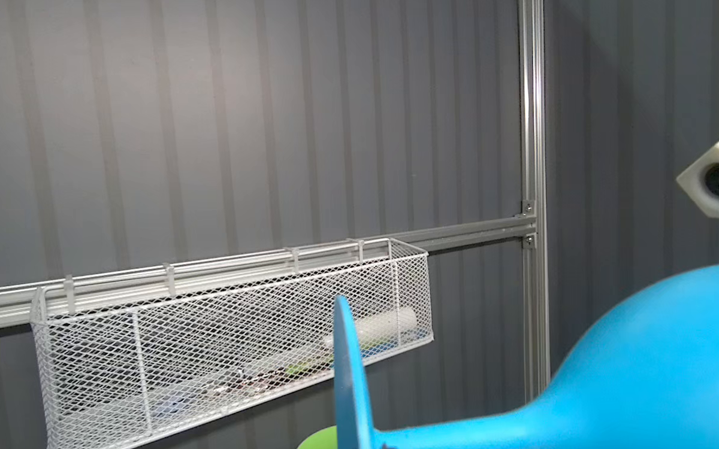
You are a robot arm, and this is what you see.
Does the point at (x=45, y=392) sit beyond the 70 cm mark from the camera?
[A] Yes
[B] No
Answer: [B] No
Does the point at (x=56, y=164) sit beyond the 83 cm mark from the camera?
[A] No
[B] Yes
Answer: [A] No
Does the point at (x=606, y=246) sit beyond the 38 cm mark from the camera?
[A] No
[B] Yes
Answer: [B] Yes
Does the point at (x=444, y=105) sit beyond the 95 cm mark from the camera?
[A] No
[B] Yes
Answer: [A] No
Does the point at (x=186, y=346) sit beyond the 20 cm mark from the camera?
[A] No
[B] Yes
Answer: [B] Yes
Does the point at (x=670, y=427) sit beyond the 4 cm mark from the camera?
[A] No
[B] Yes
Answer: [B] Yes
